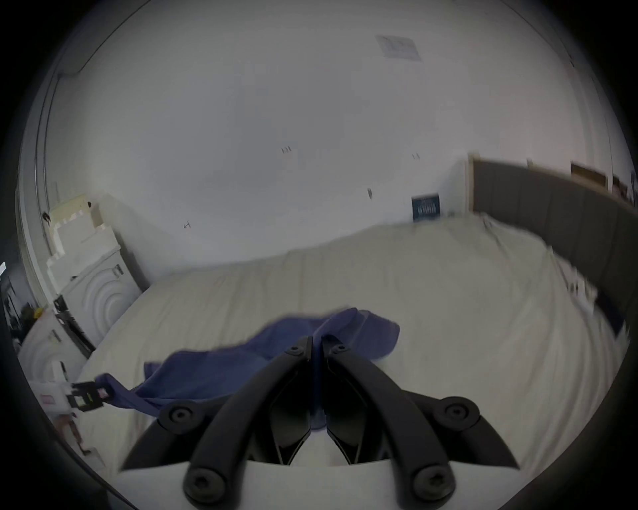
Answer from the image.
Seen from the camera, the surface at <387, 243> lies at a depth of 71 centimetres.
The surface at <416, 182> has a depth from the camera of 84 centimetres.
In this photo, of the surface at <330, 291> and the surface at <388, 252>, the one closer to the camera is the surface at <330, 291>.
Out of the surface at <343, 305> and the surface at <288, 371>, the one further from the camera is the surface at <343, 305>.
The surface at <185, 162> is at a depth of 73 centimetres.
